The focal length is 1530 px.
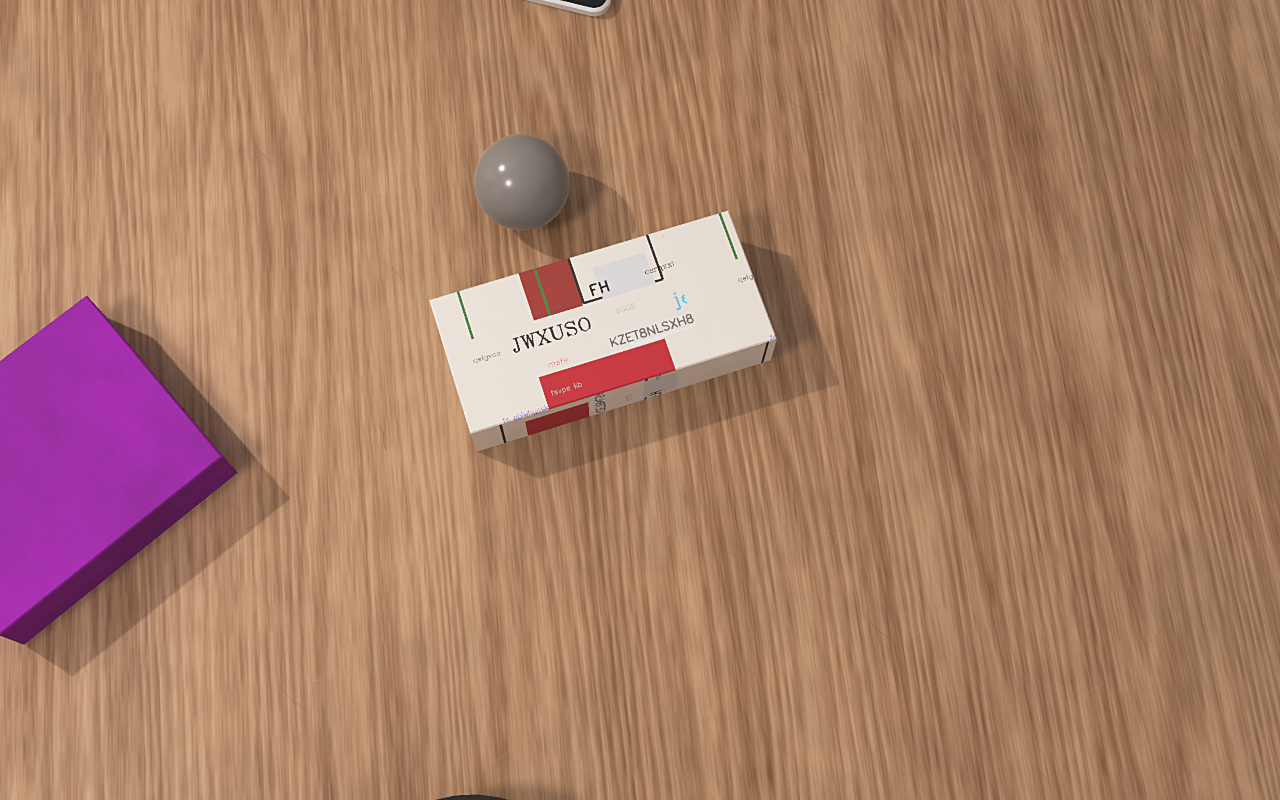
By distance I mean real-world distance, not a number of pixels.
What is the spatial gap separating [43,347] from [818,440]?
17.50 inches

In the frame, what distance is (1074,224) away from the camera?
93.6 cm

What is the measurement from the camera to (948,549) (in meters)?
0.876

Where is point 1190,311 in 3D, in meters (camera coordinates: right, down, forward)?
(0.330, -0.053, 0.921)

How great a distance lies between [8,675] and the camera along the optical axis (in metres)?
0.849

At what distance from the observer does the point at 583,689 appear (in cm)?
85.0

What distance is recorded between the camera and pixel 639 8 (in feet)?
3.204

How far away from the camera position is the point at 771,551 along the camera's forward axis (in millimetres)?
874

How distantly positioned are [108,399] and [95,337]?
38 millimetres

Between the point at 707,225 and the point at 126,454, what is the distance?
35.1 cm

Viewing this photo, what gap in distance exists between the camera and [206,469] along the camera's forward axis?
33.35 inches

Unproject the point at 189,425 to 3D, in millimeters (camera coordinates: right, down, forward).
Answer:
(-250, 14, 853)

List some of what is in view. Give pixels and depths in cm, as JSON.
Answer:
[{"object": "box", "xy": [603, 330], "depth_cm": 87.1}]

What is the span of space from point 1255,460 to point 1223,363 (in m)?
0.061

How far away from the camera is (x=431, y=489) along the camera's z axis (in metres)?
0.883
